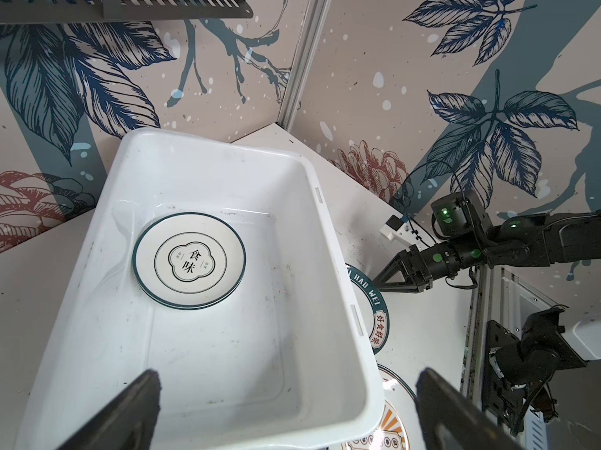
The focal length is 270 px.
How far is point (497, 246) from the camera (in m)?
0.42
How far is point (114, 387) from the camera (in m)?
0.33
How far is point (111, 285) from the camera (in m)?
0.34
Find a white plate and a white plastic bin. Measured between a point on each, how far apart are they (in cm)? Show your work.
White plate: pixel (188, 257), depth: about 46.3 cm
White plastic bin: pixel (264, 363), depth: about 40.5 cm
Offset across the image: about 20.1 cm
Depth offset = 46.3 - 40.5 = 5.8 cm
Straight-line distance = sqrt(offset across the image^2 + depth offset^2) = sqrt(20.1^2 + 5.8^2) = 20.9 cm
